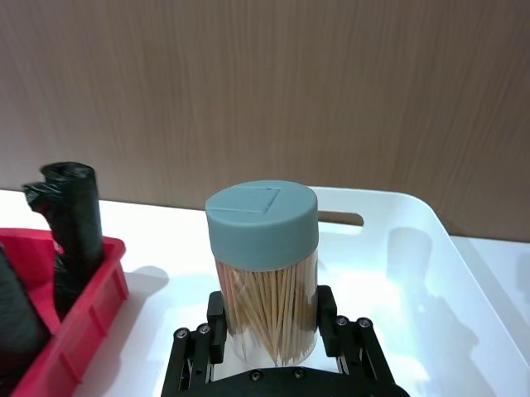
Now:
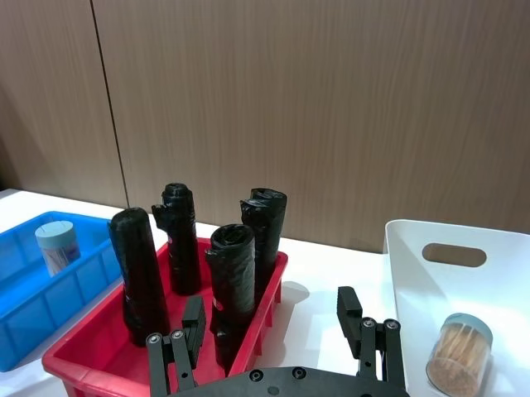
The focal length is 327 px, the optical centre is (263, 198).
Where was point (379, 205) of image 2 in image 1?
[255, 161]
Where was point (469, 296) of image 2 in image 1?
[347, 263]
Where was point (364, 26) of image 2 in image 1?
out of view
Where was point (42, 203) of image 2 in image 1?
out of view
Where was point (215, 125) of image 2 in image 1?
[29, 64]
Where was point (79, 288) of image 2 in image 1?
out of view
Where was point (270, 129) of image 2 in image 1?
[104, 69]
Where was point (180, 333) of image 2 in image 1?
on the gripper
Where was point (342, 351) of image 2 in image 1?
hidden
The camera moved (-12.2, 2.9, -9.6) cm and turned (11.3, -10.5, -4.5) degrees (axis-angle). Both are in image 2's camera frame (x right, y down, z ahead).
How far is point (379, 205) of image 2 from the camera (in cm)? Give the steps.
Same point in image 1: (255, 161)
Lens distortion: small
Without the rotation = (255, 161) rotated by (-11.3, 10.5, 4.5) degrees = (316, 228)
Disparity in x = 316 - 379 = -63 px
Pixels from centre = 316 - 263 = 53 px
Depth = (focal length · move right - pixels from centre · move ahead) / disparity = (327 · (-12.2) - 53 · (-9.6)) / (-63) = (-3989.4 - (-508.8)) / (-63) = -3480.6 / (-63) = 55.2 cm
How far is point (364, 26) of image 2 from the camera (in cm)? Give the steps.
Same point in image 1: out of view, so can't triangulate
Estimated depth ≈ 45.5 cm
